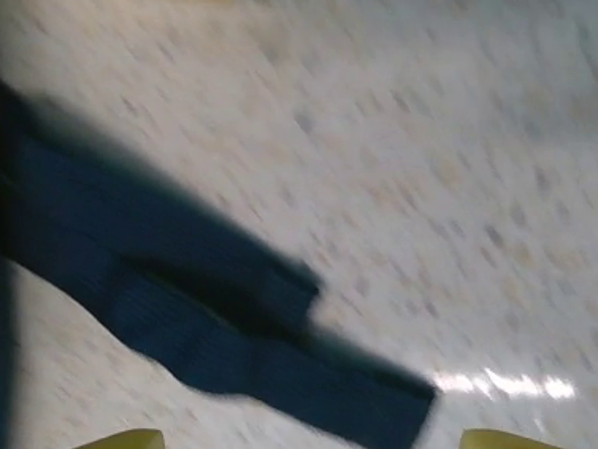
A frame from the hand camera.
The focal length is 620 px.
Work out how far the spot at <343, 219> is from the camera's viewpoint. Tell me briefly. The spot at <343, 219> sits about 152 millimetres away.
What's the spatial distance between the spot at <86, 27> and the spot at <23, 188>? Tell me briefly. They're about 51 millimetres apart.
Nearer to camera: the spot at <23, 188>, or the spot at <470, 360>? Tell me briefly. the spot at <470, 360>
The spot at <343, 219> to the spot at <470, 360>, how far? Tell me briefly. About 47 millimetres, straight-line.
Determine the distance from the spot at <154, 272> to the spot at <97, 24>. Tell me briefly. The distance is about 67 millimetres.
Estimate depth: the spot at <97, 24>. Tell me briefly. I'd estimate 158 millimetres.
